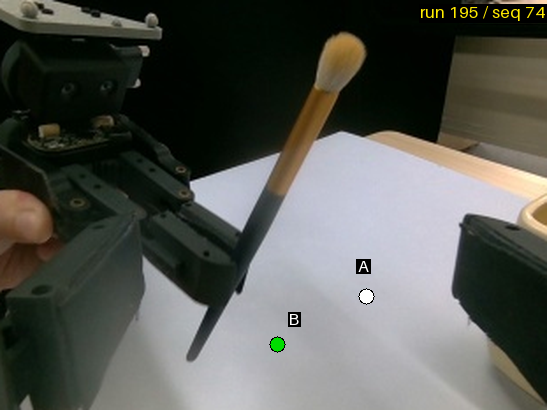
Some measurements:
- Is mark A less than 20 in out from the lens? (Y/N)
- Y.
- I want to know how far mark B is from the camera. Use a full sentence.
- The depth of mark B is 10.8 in.
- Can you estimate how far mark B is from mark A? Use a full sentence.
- The estimated distance from mark B to mark A is 3.3 in.
